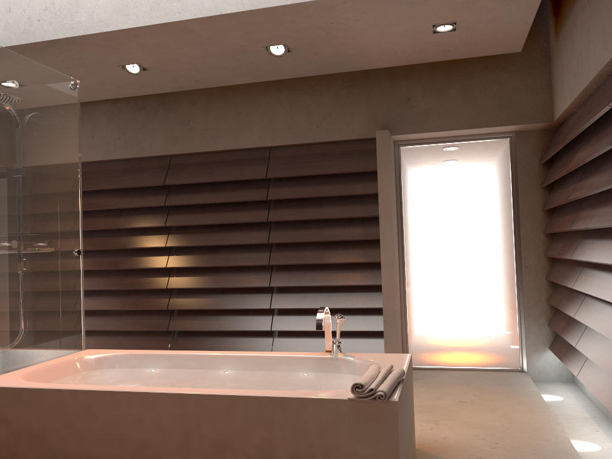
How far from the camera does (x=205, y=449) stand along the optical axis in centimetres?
223

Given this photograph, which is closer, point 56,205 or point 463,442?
point 463,442

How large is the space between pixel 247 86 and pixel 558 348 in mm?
3376

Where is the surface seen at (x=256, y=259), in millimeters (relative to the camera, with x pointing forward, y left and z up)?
(4762, 435, -266)

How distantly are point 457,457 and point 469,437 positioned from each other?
309mm

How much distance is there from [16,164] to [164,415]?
1618mm

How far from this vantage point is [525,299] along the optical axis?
4.50 metres

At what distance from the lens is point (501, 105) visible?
434 centimetres

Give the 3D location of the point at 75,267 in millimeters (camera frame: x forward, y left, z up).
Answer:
(3359, 1420, -237)

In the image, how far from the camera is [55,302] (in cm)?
317

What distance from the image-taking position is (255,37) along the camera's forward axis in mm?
3632

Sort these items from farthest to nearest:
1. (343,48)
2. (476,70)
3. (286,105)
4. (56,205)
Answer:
(286,105) > (476,70) > (343,48) > (56,205)

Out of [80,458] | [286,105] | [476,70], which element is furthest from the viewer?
[286,105]

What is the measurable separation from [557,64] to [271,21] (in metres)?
2.17

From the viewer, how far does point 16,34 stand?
362 centimetres

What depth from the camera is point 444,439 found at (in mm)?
3021

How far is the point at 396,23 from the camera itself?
11.4 feet

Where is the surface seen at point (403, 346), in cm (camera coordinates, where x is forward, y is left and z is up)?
(474, -85, -102)

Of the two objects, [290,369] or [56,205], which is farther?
[56,205]

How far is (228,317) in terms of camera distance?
485cm

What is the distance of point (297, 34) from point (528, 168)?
2254 millimetres

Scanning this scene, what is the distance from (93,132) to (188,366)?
3.08 m

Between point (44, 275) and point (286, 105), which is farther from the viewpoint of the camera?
point (286, 105)
